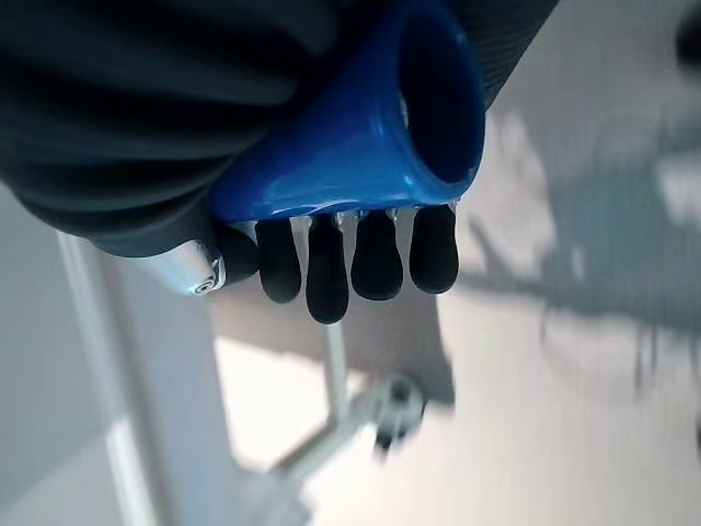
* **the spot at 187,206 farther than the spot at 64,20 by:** 3.6 cm
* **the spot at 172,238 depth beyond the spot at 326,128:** 2.6 cm
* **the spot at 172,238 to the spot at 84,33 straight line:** 5.5 cm
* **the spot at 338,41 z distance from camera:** 5.9 cm
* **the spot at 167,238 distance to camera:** 9.0 cm
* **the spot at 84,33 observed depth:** 4.1 cm
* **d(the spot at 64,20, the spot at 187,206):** 3.9 cm
